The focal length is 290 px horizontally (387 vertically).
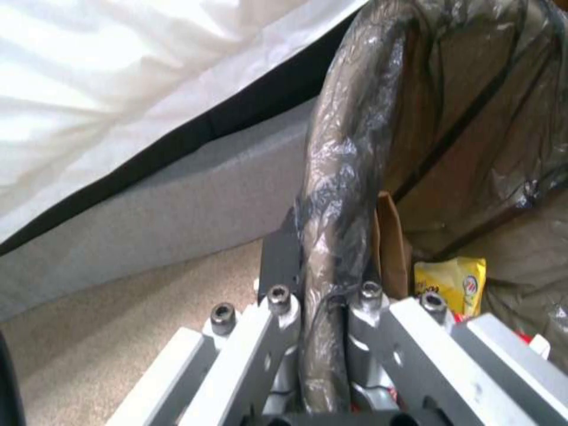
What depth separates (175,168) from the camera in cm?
56.3

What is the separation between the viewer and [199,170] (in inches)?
21.81

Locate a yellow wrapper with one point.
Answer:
(452, 284)

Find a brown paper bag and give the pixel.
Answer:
[390, 242]
